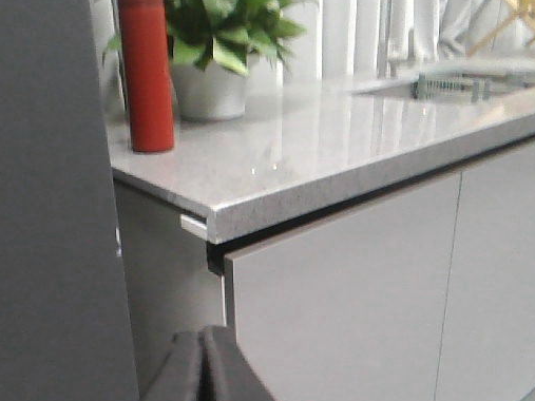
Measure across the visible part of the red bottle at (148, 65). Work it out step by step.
True span ≈ 6.1 cm
Edge pixels: (125, 68), (168, 64)
Span in the image = √((168 − 125)² + (68 − 64)²) = 43 px
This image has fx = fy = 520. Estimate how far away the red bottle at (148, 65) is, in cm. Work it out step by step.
Depth = focal length × true span / span in the image = 520 × 6.1 / 43 = 73.8 cm
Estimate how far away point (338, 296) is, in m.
0.73
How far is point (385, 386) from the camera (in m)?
0.88
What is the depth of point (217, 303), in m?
0.63
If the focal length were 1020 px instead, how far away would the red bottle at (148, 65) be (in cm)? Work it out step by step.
Depth = focal length × true span / span in the image = 1020 × 6.1 / 43 = 144.7 cm
